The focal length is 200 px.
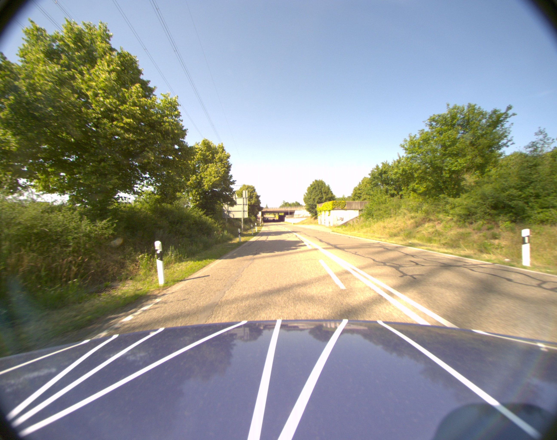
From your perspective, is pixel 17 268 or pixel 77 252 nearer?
pixel 17 268

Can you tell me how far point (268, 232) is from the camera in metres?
25.4

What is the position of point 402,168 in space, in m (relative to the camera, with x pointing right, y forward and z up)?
(8.69, 13.80, 3.80)

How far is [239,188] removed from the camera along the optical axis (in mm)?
53916

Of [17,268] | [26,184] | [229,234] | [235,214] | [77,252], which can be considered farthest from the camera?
[235,214]

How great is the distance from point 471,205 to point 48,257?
58.4 feet

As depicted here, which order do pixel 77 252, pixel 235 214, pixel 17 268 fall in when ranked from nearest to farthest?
pixel 17 268 → pixel 77 252 → pixel 235 214

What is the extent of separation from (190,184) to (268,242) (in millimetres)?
7761

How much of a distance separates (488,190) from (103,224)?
18.4 meters

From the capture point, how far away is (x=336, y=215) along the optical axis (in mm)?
33337

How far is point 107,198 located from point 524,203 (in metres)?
17.5

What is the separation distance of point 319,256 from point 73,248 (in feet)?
27.5

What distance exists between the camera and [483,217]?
10.2 metres

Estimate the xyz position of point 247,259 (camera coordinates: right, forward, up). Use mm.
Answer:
(-1389, 8439, -1597)

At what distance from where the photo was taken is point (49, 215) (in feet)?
21.6

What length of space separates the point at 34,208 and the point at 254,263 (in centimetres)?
756

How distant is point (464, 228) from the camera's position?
1086 cm

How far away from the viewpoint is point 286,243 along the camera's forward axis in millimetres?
13004

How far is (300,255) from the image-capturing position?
8.67m

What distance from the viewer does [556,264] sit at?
6.43 metres

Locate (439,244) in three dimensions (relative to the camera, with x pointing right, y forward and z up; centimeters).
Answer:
(873, 1064, -120)

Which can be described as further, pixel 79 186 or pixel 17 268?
pixel 79 186

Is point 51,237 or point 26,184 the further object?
point 26,184
